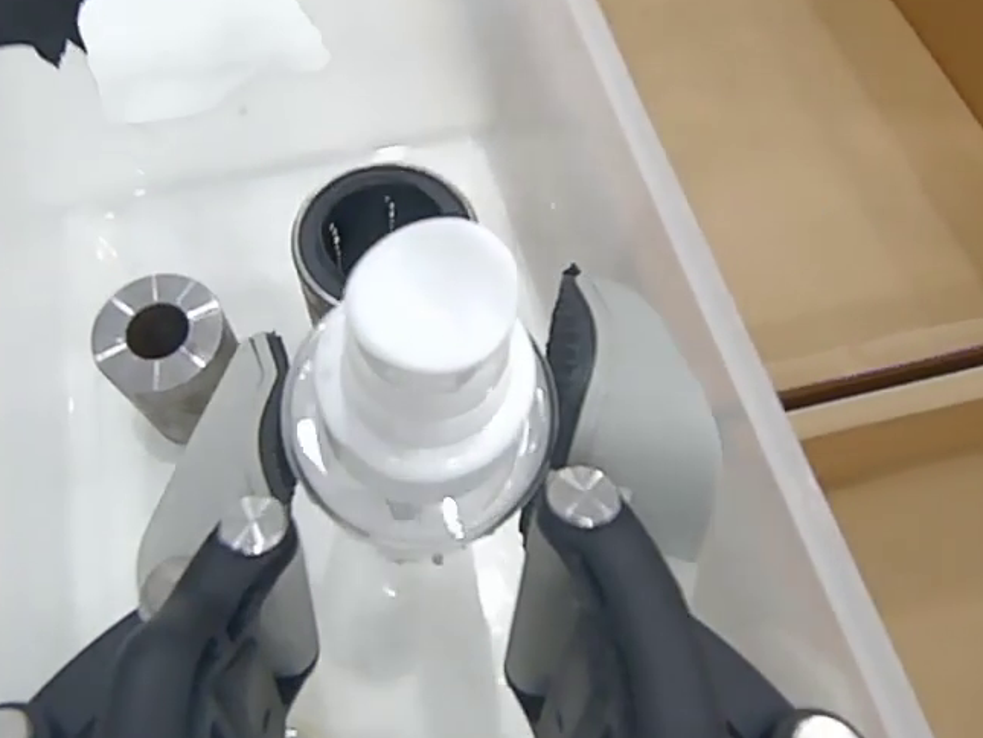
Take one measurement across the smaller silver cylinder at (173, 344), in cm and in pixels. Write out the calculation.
Actual span ≈ 3.7 cm
Endpoints: (123, 395), (217, 301)
Apparent span = √((217 - 123)² + (395 - 301)²) = 133 px
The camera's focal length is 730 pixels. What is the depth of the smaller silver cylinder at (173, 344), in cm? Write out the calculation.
Distance = focal length × actual span / apparent span = 730 × 3.7 / 133 = 20.3 cm
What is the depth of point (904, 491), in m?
0.238
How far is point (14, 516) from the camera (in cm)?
22.6
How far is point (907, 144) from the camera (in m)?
0.300
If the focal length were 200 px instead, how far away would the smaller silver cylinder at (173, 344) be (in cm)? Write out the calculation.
Distance = focal length × actual span / apparent span = 200 × 3.7 / 133 = 5.6 cm
